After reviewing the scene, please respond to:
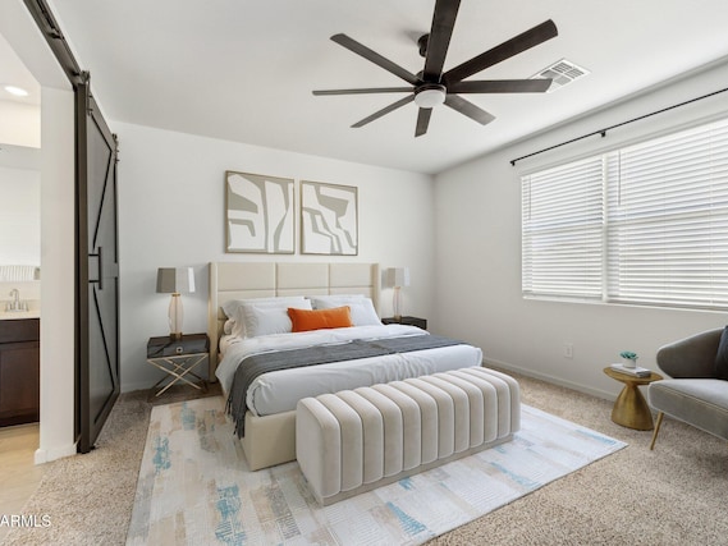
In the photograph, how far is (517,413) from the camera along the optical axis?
2341 millimetres

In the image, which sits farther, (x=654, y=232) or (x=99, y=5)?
(x=654, y=232)

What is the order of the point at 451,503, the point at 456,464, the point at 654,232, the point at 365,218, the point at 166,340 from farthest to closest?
the point at 365,218, the point at 166,340, the point at 654,232, the point at 456,464, the point at 451,503

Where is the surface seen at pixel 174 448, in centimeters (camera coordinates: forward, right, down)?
(231, -130, 121)

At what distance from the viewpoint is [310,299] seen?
3931 mm

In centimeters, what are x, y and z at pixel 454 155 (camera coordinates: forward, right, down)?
(437, 119, -155)

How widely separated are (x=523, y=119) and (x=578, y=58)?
977mm

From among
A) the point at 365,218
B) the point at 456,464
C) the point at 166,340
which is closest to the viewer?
the point at 456,464

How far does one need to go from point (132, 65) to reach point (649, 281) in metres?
4.50

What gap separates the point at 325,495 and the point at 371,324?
7.22 ft

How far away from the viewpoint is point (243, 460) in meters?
2.16

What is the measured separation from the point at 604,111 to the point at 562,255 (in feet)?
4.64

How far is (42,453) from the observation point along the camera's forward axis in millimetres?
2143

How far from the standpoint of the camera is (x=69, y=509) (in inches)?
68.0

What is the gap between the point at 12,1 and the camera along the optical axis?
1.54 meters

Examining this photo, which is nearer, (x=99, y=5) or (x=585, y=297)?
(x=99, y=5)

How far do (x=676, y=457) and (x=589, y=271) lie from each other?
1.72 m

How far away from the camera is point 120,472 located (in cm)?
204

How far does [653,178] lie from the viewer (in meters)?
2.84

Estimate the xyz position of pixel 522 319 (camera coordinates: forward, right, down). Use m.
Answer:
(3.93, 1.88, 0.55)

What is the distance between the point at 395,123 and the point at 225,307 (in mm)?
2681

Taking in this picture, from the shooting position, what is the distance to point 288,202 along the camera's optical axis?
4185 mm

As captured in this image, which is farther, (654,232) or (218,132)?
(218,132)
